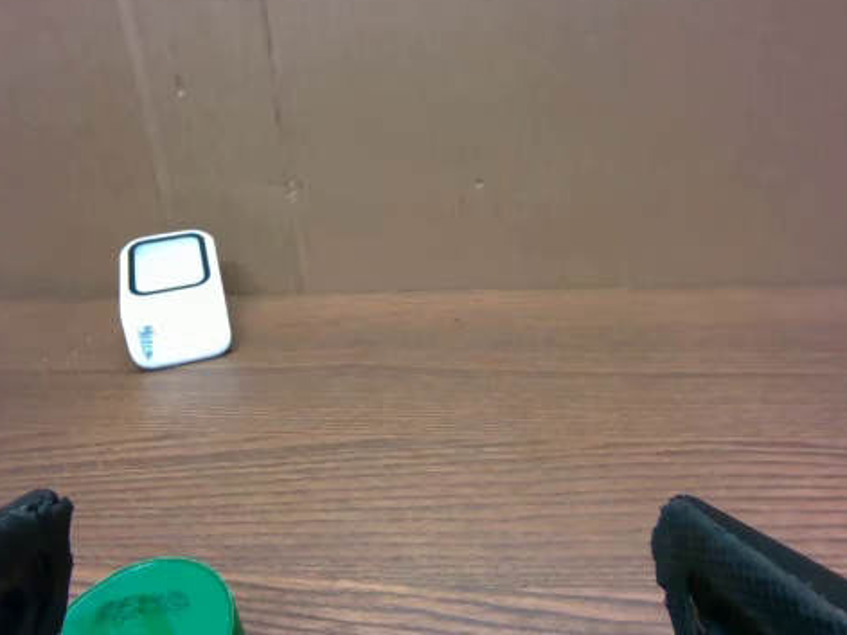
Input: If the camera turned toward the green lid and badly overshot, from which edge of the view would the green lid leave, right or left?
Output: right
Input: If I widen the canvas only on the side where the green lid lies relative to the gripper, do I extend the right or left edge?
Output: left
